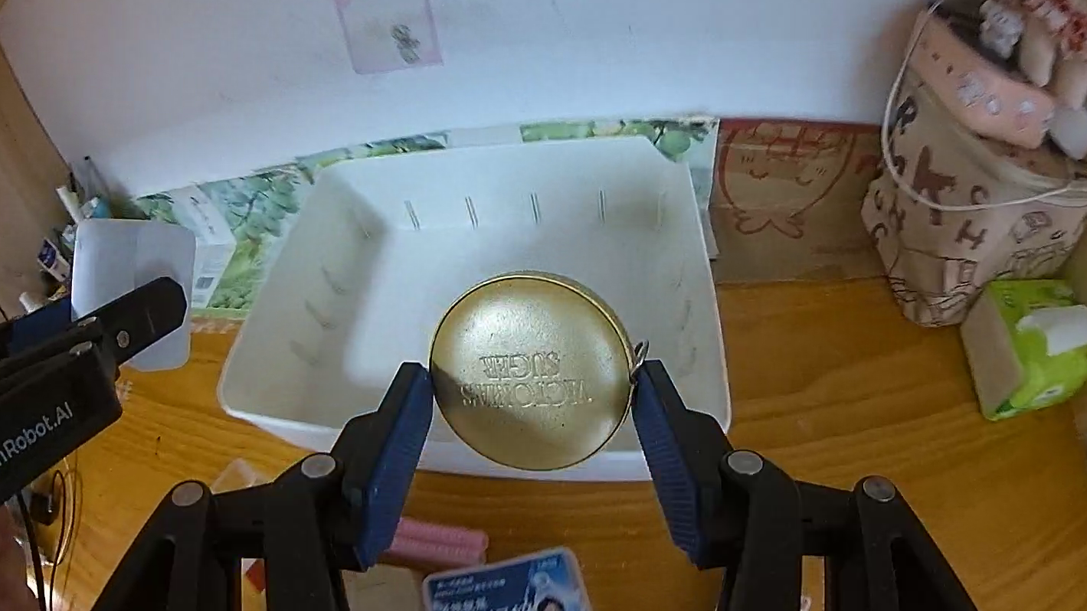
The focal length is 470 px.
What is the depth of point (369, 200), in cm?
42.9
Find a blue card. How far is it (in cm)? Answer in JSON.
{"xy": [509, 607], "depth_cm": 20.0}
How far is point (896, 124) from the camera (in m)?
0.284
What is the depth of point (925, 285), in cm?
27.4
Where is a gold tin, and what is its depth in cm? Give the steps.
Location: (532, 372)
Edge pixels: (429, 357), (631, 385)
Apparent size = √((631 − 429)² + (385 − 357)²) = 204 px
Physical size ≈ 5.0 cm
Depth = focal length × physical size ÷ apparent size = 470 × 5.0 ÷ 204 = 11.5 cm
